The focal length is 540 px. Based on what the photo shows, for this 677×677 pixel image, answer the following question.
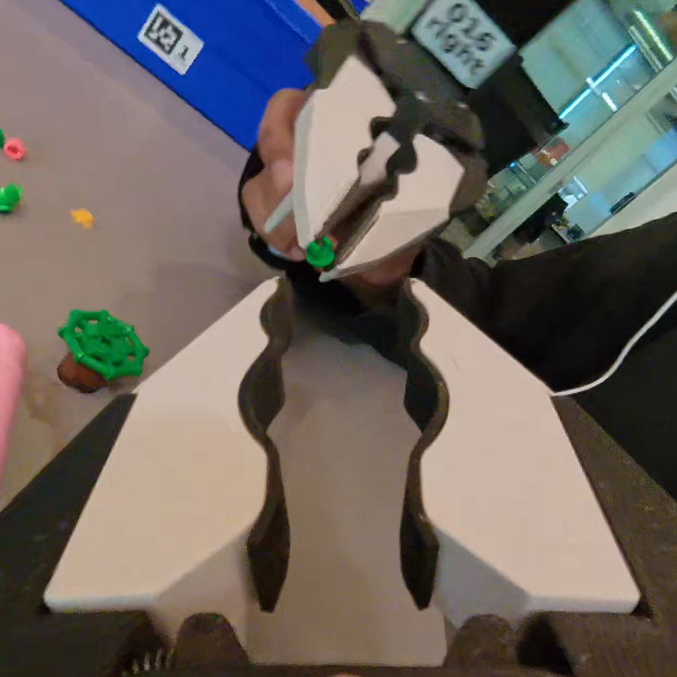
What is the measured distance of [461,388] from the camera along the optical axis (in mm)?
96

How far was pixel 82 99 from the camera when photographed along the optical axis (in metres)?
0.33

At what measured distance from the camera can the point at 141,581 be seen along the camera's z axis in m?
0.07

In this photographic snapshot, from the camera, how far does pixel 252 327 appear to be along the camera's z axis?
0.368 ft

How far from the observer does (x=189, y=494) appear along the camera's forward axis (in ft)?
0.25

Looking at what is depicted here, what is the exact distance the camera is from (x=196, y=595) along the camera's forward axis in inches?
2.57
